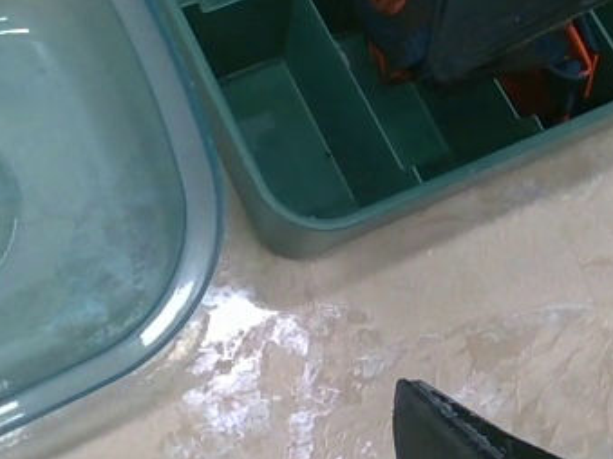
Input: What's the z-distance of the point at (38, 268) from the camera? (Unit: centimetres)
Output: 33.6 cm
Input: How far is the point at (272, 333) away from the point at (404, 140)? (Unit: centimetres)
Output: 12.4 cm
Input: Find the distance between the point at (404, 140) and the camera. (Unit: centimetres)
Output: 38.2 cm
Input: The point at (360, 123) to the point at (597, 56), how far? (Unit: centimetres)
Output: 11.5 cm
